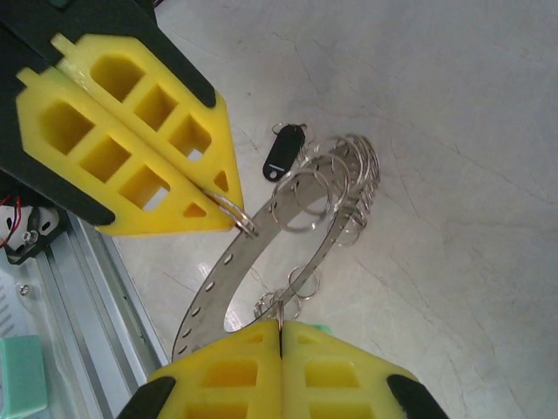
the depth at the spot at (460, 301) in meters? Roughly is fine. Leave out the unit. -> 0.20
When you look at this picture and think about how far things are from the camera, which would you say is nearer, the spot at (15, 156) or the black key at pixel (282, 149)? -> spot at (15, 156)
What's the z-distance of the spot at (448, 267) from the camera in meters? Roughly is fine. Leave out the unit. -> 0.21
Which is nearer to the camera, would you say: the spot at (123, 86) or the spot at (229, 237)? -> spot at (123, 86)
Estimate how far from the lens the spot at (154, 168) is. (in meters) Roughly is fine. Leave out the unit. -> 0.09
